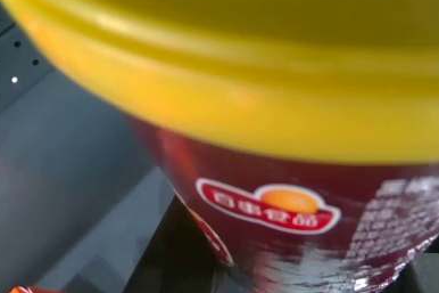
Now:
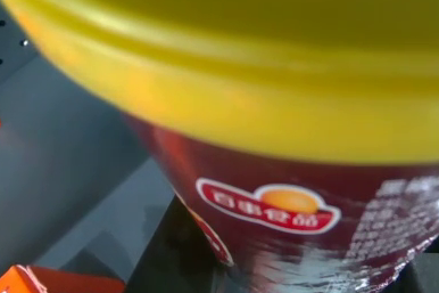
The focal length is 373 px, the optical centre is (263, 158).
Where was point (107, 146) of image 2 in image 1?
[97, 174]
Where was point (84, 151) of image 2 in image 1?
[75, 179]
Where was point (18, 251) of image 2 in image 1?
[13, 280]
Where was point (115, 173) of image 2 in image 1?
[106, 200]
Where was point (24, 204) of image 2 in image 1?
[17, 234]
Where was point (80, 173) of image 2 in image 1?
[71, 202]
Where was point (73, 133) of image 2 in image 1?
[64, 164]
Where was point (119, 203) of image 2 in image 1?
[111, 228]
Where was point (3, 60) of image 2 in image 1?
out of view
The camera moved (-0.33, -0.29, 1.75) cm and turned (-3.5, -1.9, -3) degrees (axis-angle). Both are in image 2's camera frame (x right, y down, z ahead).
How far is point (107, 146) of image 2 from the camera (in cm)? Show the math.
Match in image 1: (97, 174)
Lens distortion: small
Without the rotation = (97, 174) rotated by (3.5, 1.9, 3) degrees = (112, 143)
Parallax in x = 112 - 107 = 5 px, too small to triangulate
Estimated depth ≈ 29.2 cm
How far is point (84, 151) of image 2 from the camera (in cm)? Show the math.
Match in image 1: (75, 179)
Lens distortion: small
Without the rotation = (75, 179) rotated by (3.5, 1.9, 3) degrees = (90, 147)
Parallax in x = 90 - 84 = 6 px, too small to triangulate
Estimated depth ≈ 29.1 cm
